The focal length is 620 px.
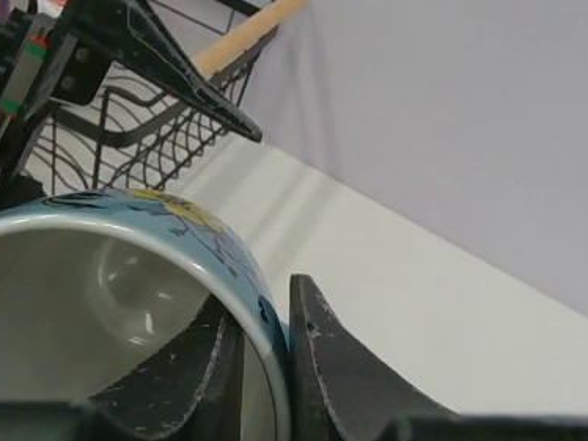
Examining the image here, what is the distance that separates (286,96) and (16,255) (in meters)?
0.585

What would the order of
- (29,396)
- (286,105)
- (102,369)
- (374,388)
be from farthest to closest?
(286,105), (102,369), (29,396), (374,388)

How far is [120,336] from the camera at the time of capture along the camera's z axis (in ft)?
0.632

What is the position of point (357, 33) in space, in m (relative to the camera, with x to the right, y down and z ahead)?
(0.066, -0.194, 0.636)

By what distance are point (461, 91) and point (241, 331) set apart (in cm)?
56.3

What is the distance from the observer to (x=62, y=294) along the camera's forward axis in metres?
0.170

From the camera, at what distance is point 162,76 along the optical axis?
22.8 cm

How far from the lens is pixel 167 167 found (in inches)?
25.98

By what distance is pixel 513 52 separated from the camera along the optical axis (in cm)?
58.2

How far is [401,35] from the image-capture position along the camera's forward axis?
2.028 feet

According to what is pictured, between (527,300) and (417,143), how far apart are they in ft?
0.694

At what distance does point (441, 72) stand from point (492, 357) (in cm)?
28.6

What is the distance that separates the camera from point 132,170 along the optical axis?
0.636 m

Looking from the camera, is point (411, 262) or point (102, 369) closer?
point (102, 369)

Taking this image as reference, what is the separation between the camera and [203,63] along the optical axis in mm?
452

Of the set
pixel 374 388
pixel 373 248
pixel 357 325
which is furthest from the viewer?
pixel 373 248

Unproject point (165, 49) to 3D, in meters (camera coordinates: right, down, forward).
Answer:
(-0.047, -0.063, 0.225)

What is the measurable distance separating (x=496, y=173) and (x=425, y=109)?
0.101m

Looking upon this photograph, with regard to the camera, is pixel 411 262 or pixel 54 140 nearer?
pixel 54 140

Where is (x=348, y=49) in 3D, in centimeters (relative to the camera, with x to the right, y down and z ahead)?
(5.7, -18.2, 64.9)

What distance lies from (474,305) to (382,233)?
12.4cm

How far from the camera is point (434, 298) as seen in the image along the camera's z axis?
63.7cm

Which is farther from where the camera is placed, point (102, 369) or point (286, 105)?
point (286, 105)
